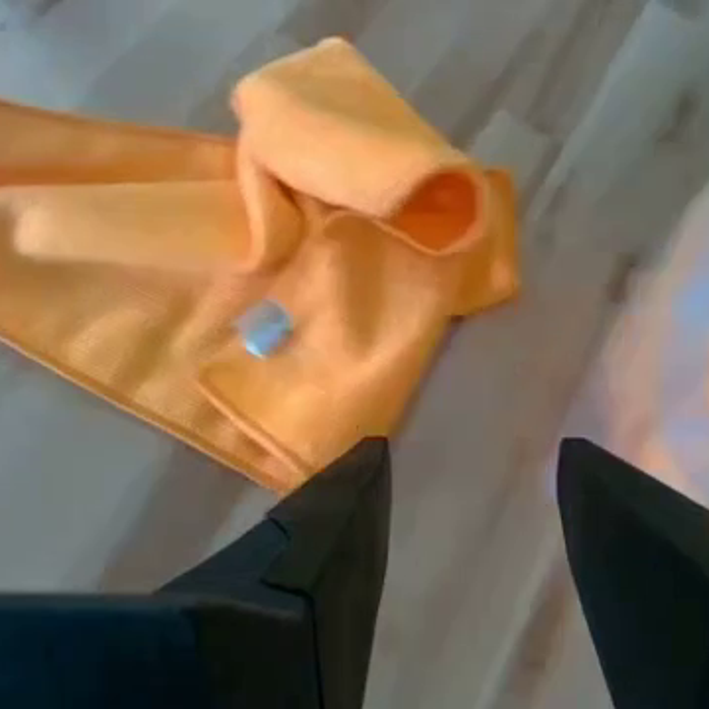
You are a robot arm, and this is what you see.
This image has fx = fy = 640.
<question>How much more forward travel do the fingers need to be level with the orange microfiber towel at (97,235)?</question>
<answer>approximately 0.177 m</answer>
<question>Give the lateral move that would center the gripper on the orange microfiber towel at (97,235).</question>
<answer>0.151 m left</answer>
<question>The orange microfiber towel at (97,235) relative to the end effector axis, up/down, as seen from the wrist camera?</question>
<answer>0.013 m up</answer>
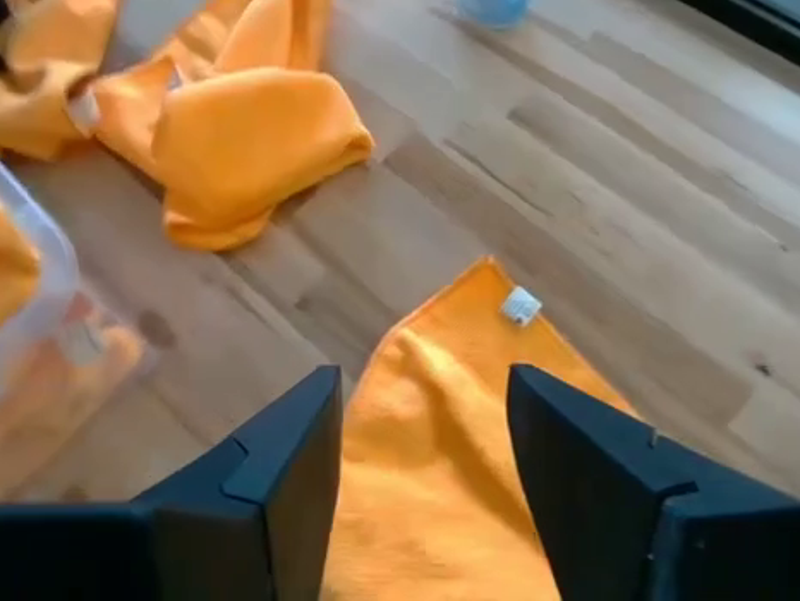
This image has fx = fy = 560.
<question>How much more forward travel do the fingers need to be level with the orange towel at (236,122)?</question>
<answer>approximately 0.281 m</answer>
<question>Give the lateral move that would center the gripper on the orange towel at (236,122).</question>
<answer>0.106 m left</answer>
<question>The orange towel at (236,122) relative to the end effector axis, up/down, as seen from the wrist camera?</question>
<answer>0.032 m up</answer>
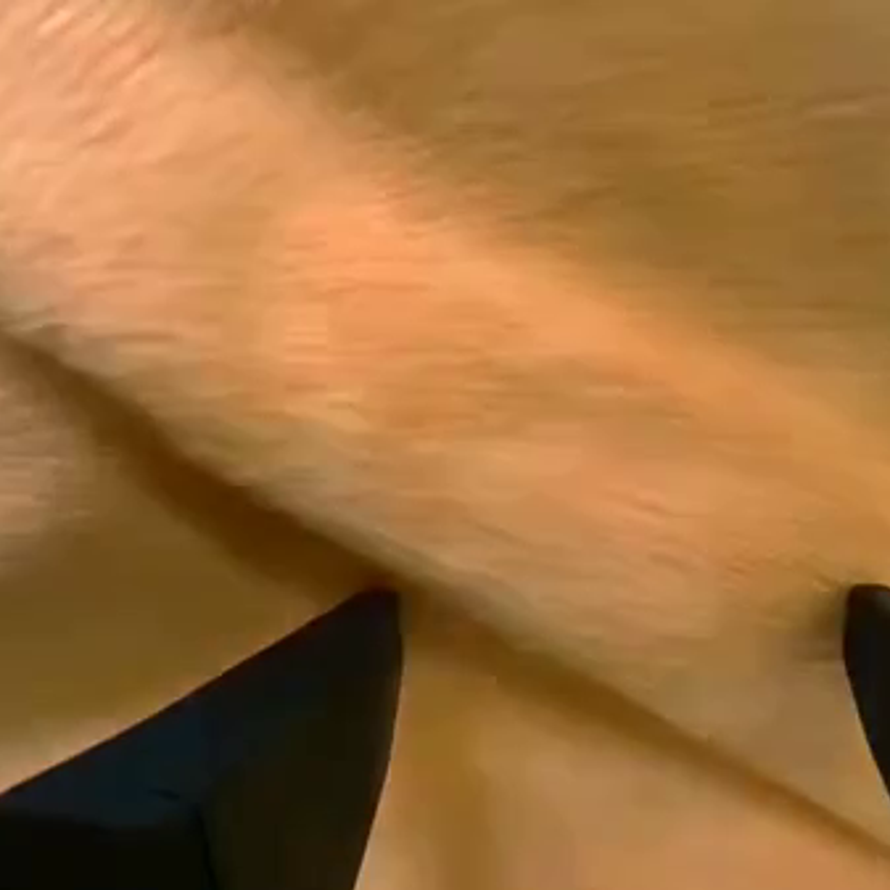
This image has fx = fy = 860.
<question>Give the lateral move that would center the gripper on the towel at (619,318).</question>
<answer>0.003 m left</answer>
<question>The towel at (619,318) relative to the end effector axis, up/down, as seen from the wrist camera?</question>
<answer>0.038 m up</answer>
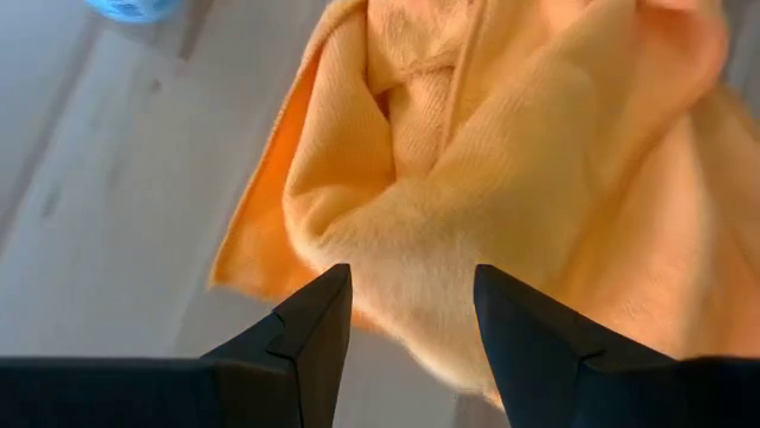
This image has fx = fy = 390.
<question>Give the lateral move that would center the gripper on the orange microfiber towel at (515,134).</question>
<answer>0.037 m right</answer>
<question>The orange microfiber towel at (515,134) relative to the end effector axis, up/down, as seen from the wrist camera?</question>
<answer>0.036 m up</answer>
